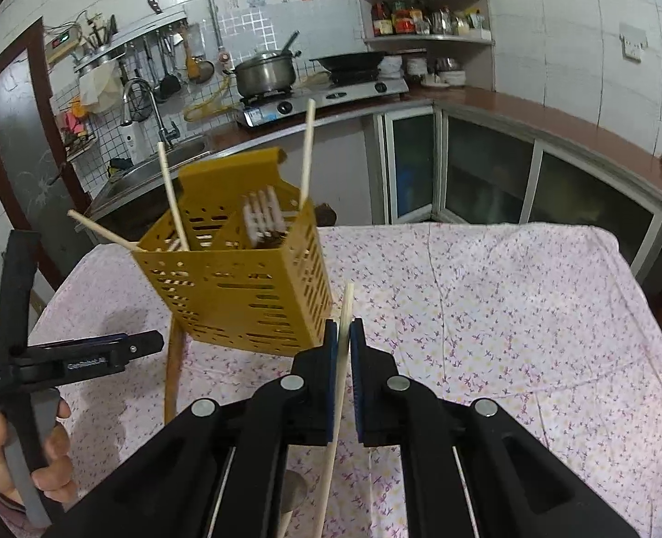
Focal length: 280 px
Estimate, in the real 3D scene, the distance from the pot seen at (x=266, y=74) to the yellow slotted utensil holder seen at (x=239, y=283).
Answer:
Best guess: 101.0 centimetres.
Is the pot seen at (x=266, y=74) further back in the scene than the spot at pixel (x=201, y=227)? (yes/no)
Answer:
yes
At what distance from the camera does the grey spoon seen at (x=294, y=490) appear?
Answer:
16.3 centimetres, roughly.
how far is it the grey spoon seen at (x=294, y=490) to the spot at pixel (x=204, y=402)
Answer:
roughly 15.7 centimetres
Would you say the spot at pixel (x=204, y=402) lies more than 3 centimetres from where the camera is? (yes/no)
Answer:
yes
